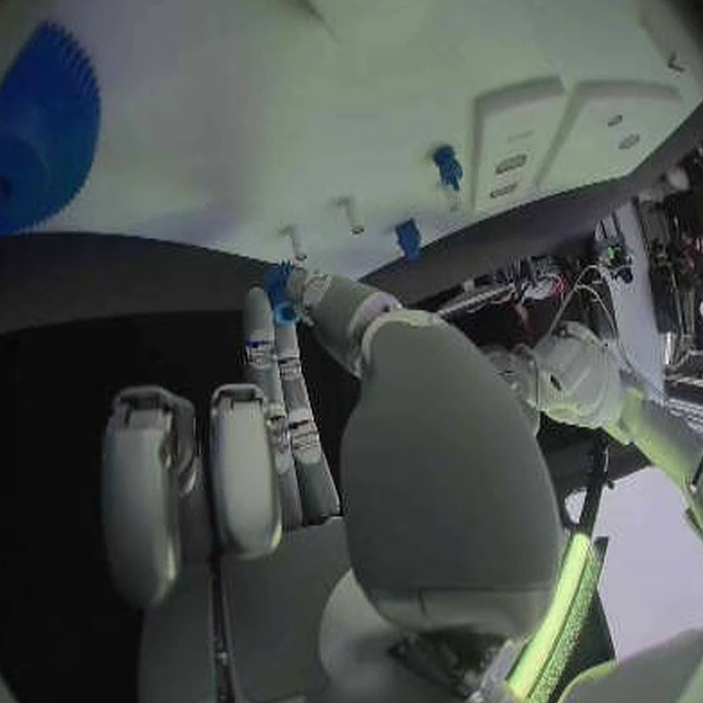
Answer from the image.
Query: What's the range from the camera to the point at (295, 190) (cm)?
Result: 12.4
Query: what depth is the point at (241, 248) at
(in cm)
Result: 15.4
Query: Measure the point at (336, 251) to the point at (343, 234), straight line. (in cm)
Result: 2.9
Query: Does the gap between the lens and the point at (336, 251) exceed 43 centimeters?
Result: Nope.
